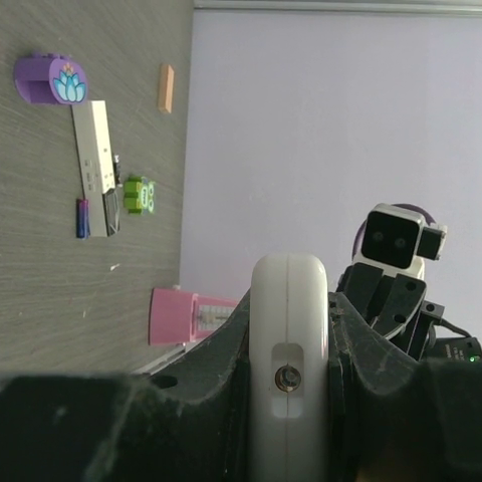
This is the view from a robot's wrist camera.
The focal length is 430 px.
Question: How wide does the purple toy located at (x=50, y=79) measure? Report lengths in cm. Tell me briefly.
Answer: The physical width of the purple toy located at (x=50, y=79) comes out to 4.2 cm.

